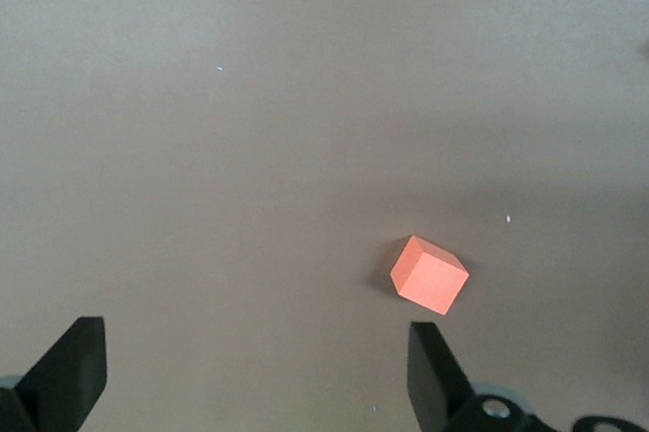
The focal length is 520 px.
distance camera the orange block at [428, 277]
60.4 cm
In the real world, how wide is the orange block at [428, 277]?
7.8 cm
